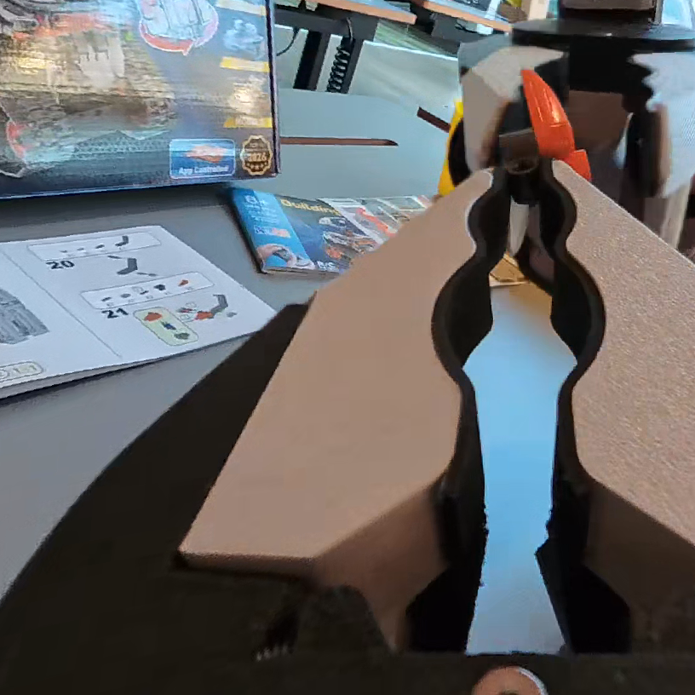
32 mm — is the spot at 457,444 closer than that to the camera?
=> no
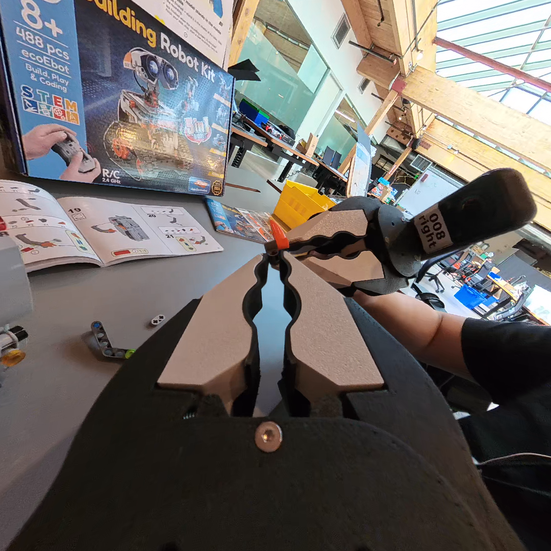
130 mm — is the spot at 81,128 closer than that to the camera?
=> no
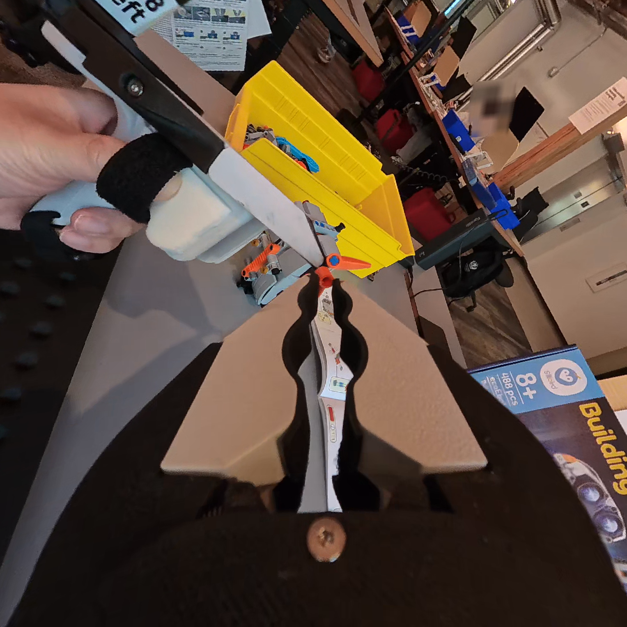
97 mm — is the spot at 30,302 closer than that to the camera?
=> no
